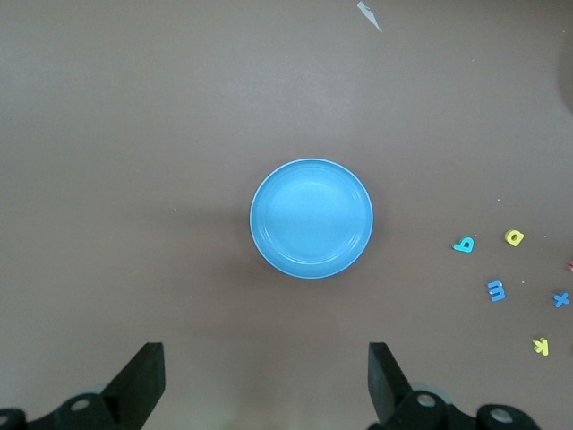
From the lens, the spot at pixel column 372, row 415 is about 65.3 centimetres away.
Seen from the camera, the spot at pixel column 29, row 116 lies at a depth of 54.4 centimetres.
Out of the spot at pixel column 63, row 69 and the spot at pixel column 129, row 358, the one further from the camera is the spot at pixel column 129, row 358.
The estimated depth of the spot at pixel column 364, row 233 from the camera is 56.3 centimetres.
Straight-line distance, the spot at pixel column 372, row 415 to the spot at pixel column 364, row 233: 36.2 centimetres.
